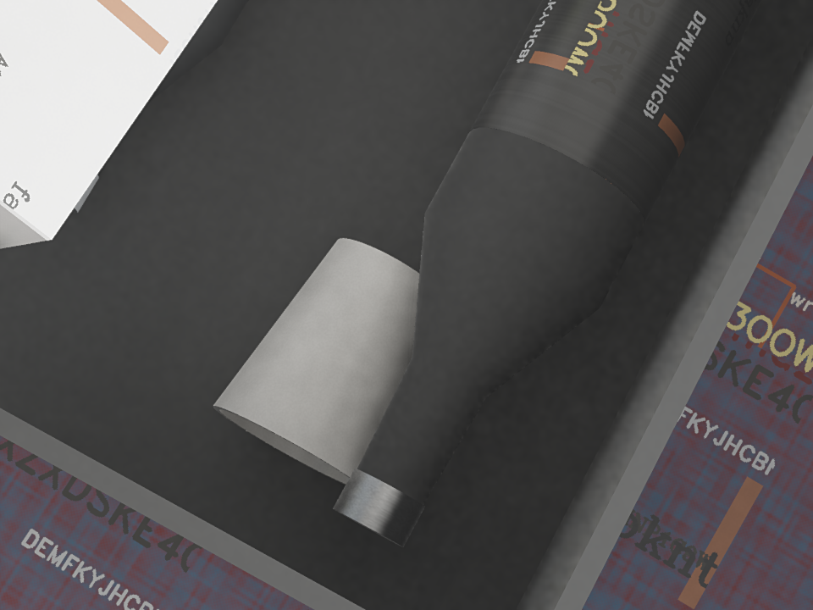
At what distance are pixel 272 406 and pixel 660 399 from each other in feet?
0.633

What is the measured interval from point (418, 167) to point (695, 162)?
0.392ft

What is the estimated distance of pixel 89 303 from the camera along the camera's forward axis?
679 mm

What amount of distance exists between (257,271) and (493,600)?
16.9 cm

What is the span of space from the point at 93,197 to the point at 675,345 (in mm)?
285

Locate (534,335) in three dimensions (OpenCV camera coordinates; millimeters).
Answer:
(47, 11, 592)

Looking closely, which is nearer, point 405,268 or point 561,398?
point 405,268

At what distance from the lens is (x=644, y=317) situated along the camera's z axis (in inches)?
26.67

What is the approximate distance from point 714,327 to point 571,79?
163mm

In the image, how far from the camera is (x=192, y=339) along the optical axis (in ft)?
2.218

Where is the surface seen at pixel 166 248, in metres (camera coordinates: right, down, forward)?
(-0.102, -0.024, 0.685)

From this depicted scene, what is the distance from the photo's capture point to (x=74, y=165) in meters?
0.459

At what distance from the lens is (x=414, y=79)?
2.299 ft

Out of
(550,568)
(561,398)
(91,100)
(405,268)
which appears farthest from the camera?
(561,398)

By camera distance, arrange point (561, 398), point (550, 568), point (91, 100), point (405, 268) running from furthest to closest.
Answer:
point (561, 398), point (405, 268), point (550, 568), point (91, 100)

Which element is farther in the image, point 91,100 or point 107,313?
point 107,313

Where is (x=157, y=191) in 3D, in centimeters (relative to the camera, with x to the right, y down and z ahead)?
(-10.7, -4.9, 69.0)

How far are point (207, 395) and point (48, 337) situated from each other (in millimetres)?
72

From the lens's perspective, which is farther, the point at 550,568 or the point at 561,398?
the point at 561,398

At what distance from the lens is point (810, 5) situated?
0.707 meters

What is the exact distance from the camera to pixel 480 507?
0.661 metres

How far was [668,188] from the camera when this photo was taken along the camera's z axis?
2.263 feet

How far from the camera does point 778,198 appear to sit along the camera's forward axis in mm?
463
